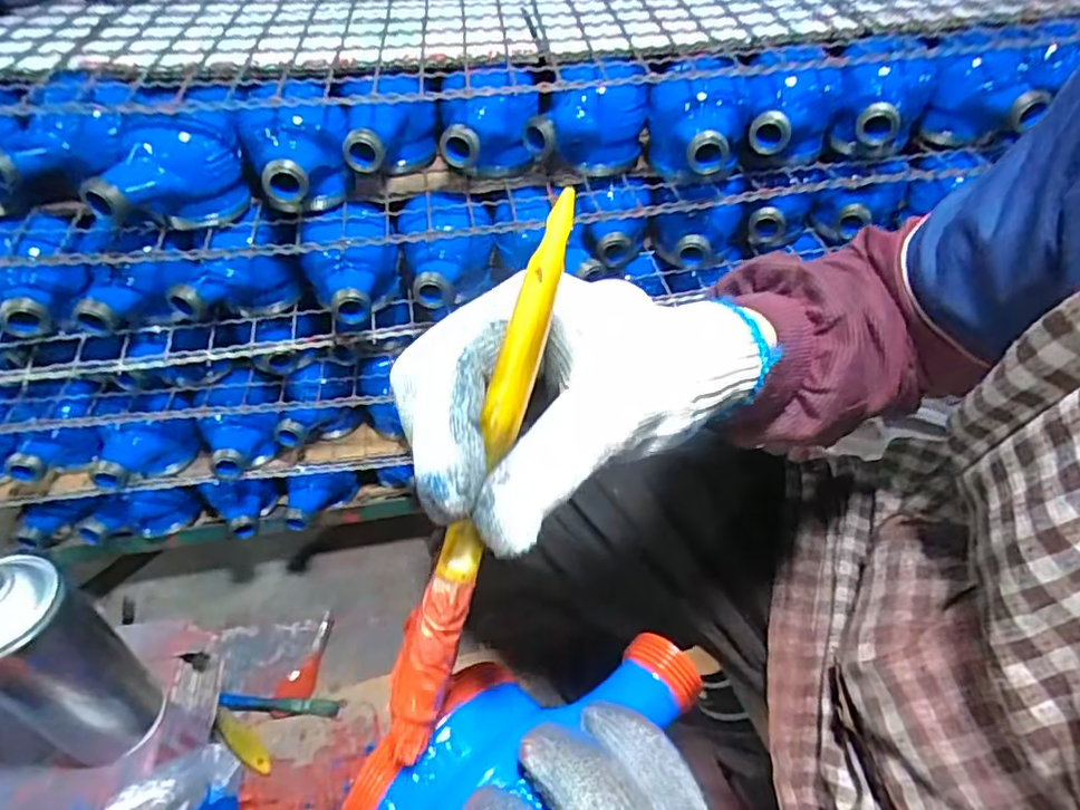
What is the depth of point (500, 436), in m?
0.185
